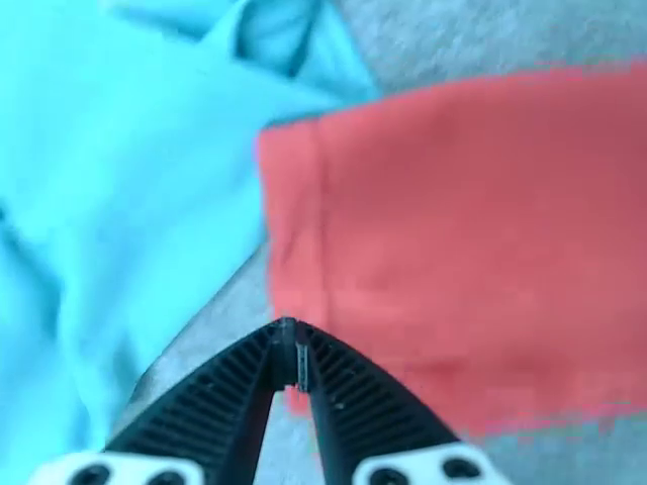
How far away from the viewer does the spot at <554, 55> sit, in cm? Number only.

14.5

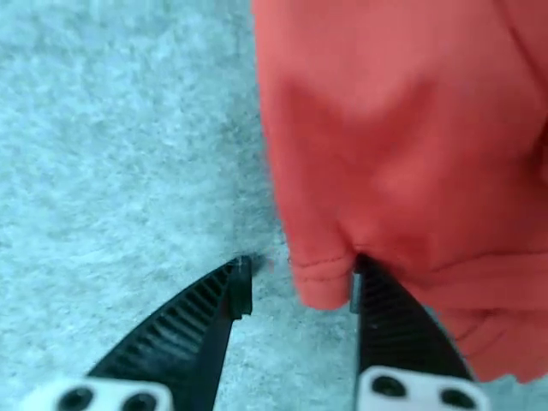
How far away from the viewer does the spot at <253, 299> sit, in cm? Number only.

12.3

